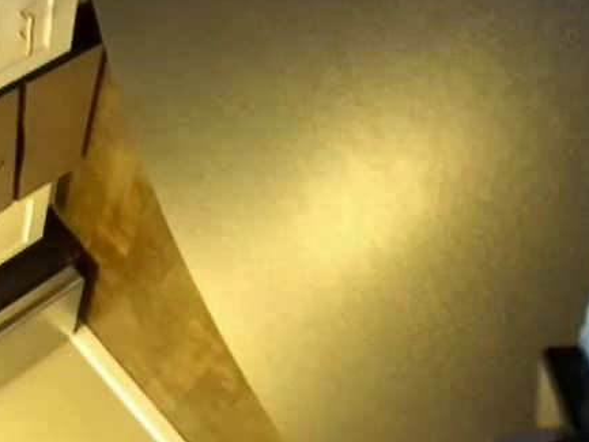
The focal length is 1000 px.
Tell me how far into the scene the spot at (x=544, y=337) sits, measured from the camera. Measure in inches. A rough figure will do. 18 inches
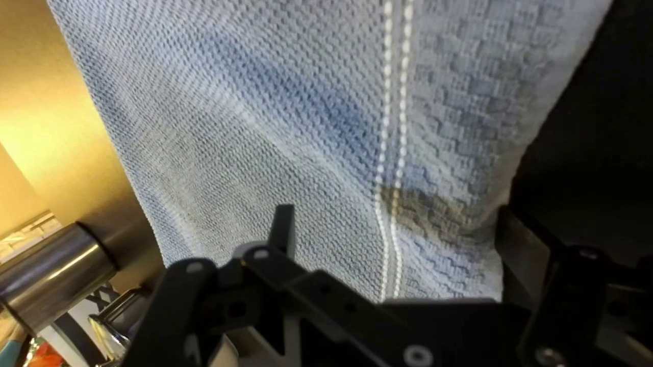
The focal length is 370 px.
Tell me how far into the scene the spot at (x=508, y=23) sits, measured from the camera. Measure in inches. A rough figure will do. 5 inches
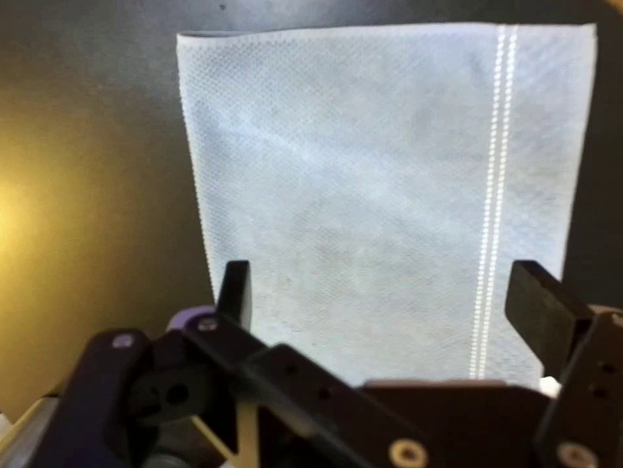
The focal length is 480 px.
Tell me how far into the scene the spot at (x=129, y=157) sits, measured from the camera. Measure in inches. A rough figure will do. 19 inches
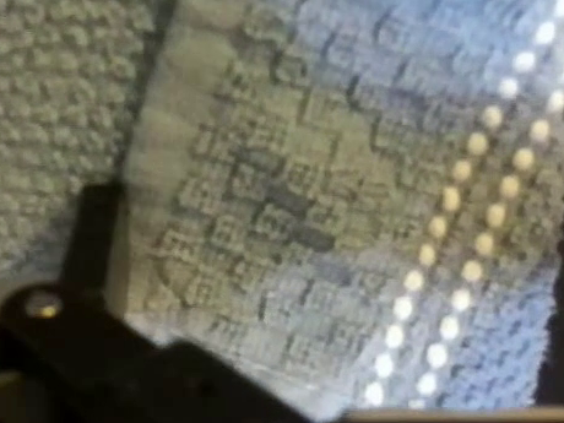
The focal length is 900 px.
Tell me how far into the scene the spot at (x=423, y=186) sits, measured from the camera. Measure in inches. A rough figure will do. 7 inches
